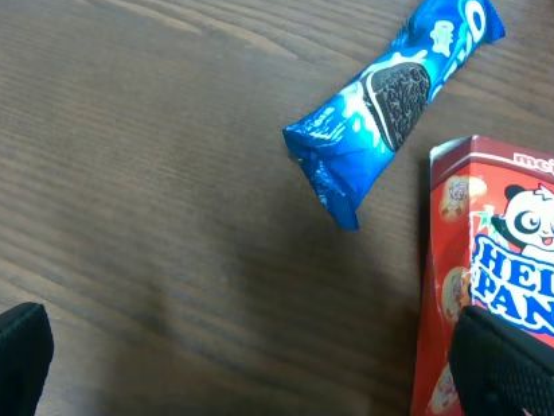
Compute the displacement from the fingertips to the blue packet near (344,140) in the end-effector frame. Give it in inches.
Right: 1.6 inches, then up: 0.1 inches, then forward: 4.0 inches
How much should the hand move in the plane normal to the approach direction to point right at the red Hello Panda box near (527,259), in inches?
Right: 4.0 inches, then down: 1.0 inches
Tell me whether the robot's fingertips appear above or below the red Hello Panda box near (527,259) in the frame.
Below
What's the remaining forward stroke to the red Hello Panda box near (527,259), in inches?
~2.2 inches
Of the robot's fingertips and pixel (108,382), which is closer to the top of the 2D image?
The robot's fingertips
